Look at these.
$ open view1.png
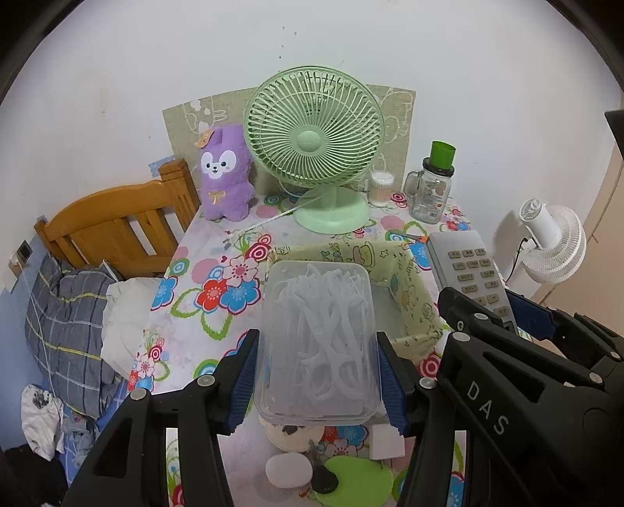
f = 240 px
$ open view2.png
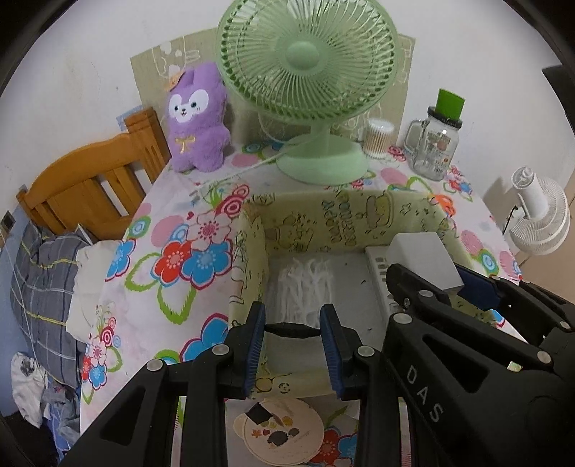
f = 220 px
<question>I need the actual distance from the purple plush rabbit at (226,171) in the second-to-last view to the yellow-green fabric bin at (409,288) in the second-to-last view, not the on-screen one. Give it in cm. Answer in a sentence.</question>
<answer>My estimate is 42.9 centimetres.</answer>
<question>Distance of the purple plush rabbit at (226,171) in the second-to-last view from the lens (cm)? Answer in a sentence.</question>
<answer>It's about 46.1 centimetres away.</answer>
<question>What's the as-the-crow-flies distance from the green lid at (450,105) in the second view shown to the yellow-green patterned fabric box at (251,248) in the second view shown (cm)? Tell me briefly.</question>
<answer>Looks like 40.3 centimetres.</answer>
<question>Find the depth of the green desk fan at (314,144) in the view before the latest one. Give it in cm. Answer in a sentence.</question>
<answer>The green desk fan at (314,144) in the view before the latest one sits about 30.7 centimetres away.</answer>
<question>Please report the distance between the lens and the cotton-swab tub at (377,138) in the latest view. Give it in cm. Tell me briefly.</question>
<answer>Somewhere near 37.4 centimetres.</answer>
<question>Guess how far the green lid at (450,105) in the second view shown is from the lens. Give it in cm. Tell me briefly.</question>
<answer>Roughly 24.3 centimetres from the viewpoint.</answer>
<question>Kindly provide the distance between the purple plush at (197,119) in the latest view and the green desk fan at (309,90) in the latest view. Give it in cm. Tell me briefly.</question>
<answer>About 22.9 centimetres.</answer>
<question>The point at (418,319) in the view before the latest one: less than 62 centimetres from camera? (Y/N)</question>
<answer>Y</answer>
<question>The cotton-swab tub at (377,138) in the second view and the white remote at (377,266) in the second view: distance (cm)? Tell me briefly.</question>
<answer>~29.3 centimetres</answer>
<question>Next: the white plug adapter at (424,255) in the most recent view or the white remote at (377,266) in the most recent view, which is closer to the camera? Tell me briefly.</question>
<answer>The white plug adapter.</answer>
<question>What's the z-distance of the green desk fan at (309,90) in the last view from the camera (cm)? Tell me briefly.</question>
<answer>Approximately 20.0 centimetres.</answer>
